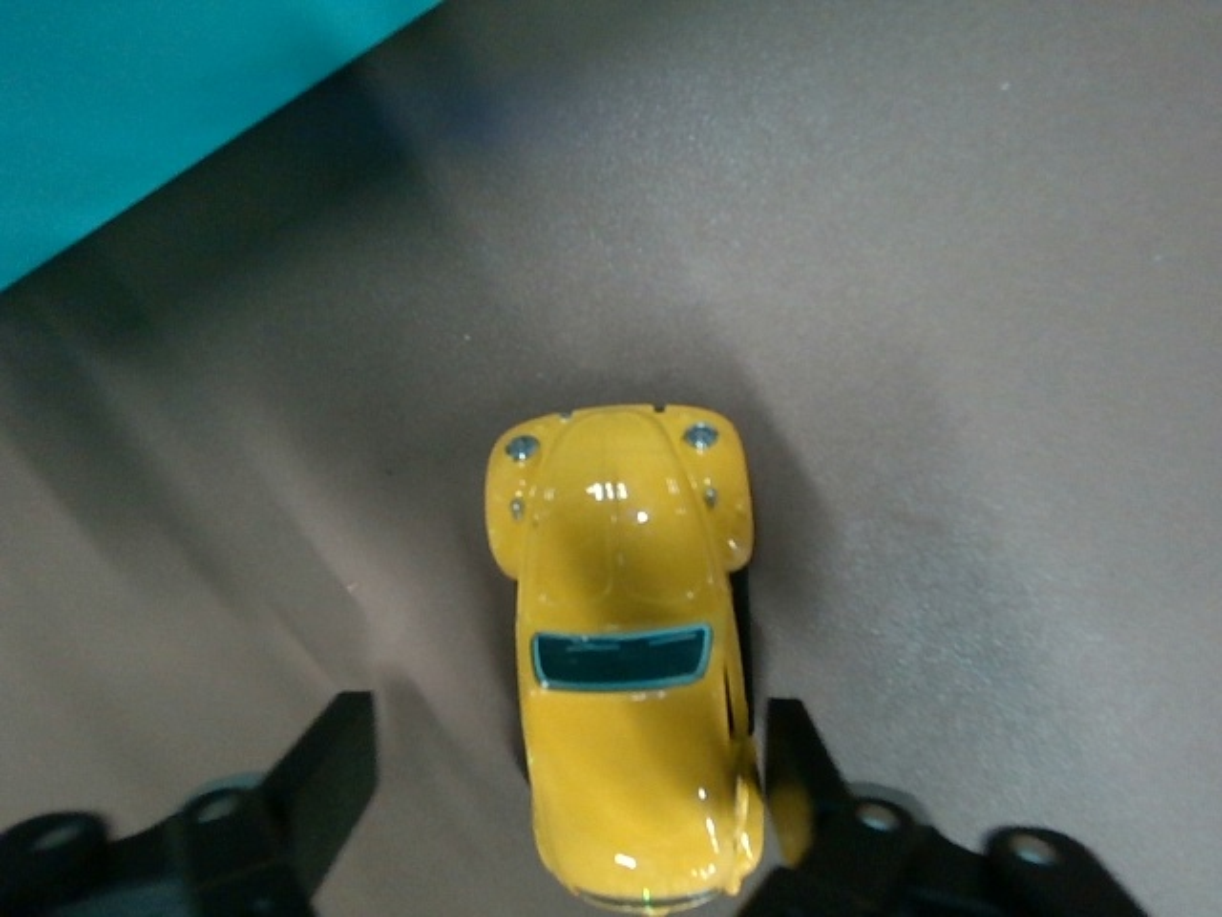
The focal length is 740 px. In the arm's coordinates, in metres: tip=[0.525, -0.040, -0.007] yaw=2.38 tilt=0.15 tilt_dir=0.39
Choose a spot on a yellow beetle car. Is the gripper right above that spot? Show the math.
Yellow beetle car: at (617, 507)
Where the gripper would land: (570, 746)
Gap right in the picture ≈ 0.013 m
Gap up in the picture ≈ 0.062 m
Picture right, in the arm's axes = (cos(yaw), sin(yaw)) = (cos(2.38), sin(2.38)) = (-0.724, 0.690)
Picture up, in the arm's axes = (-sin(yaw), cos(yaw)) = (-0.690, -0.724)
Move = gap right * picture right + gap up * picture up = 0.013 * (-0.724, 0.690) + 0.062 * (-0.690, -0.724) = (-0.052, -0.036) m
Goal = tip + move = (0.525, -0.040) + (-0.052, -0.036) = (0.473, -0.076) m
Length of the move = sqrt((-0.052)^2 + (-0.036)^2) = 0.063 m
Lined up (within 0.02 m)? 0.063 >= 0.02, so no
